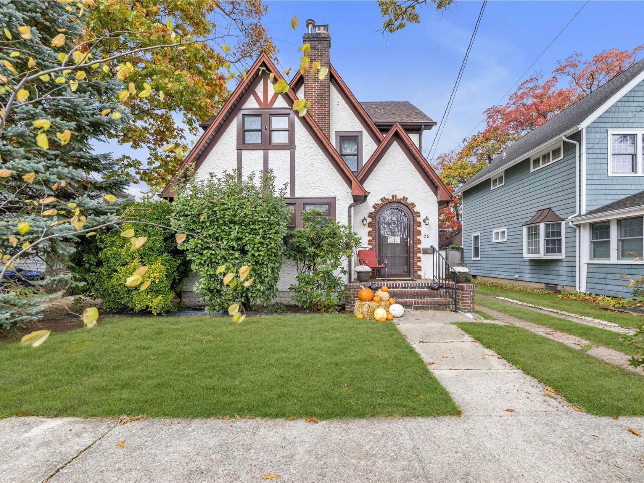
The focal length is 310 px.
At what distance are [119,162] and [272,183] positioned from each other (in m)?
3.73

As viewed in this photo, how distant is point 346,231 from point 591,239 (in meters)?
8.79

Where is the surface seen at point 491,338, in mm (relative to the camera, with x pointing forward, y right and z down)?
(5590, 3104, 1771)

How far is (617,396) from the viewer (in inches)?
136

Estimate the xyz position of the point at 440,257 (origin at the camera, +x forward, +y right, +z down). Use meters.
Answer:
(9.80, 3.77, 0.50)

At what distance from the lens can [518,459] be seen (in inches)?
101

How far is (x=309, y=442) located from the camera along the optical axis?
9.27 ft

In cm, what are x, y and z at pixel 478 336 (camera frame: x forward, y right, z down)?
(574, 295, 177)

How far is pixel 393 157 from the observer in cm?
1023

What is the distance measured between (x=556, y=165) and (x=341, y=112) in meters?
8.59

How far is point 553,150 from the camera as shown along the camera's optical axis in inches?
474

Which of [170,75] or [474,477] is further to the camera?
[170,75]

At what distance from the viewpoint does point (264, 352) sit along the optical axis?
4969 millimetres

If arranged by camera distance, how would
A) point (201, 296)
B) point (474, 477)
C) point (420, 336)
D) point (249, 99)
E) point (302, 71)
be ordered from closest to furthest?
point (302, 71)
point (474, 477)
point (420, 336)
point (201, 296)
point (249, 99)

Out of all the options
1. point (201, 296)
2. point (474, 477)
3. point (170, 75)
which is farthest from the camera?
point (170, 75)

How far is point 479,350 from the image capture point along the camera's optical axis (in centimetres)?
513

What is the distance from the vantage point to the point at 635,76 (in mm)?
9970

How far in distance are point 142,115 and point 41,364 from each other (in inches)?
461

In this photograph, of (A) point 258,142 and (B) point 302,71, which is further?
(A) point 258,142

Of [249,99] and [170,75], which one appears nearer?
[249,99]

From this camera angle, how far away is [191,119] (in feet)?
42.3

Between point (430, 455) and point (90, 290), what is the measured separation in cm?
834

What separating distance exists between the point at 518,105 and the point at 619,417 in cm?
2609
